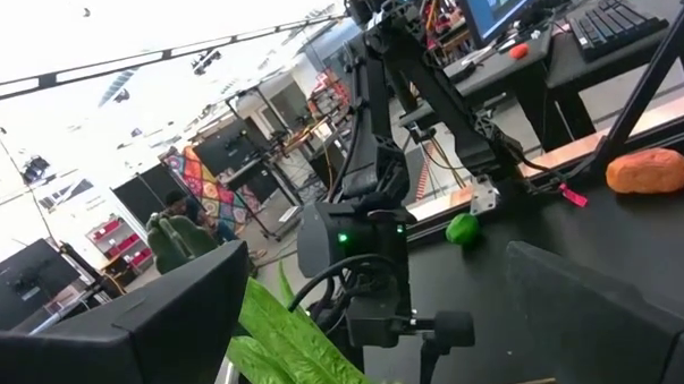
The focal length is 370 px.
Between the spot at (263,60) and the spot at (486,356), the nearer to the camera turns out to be the spot at (486,356).
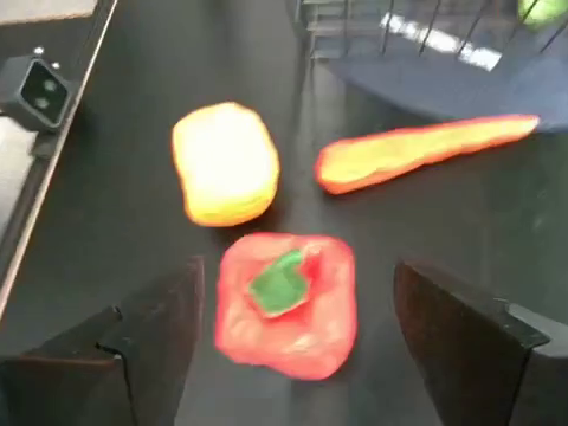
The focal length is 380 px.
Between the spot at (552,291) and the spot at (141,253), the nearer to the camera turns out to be the spot at (552,291).
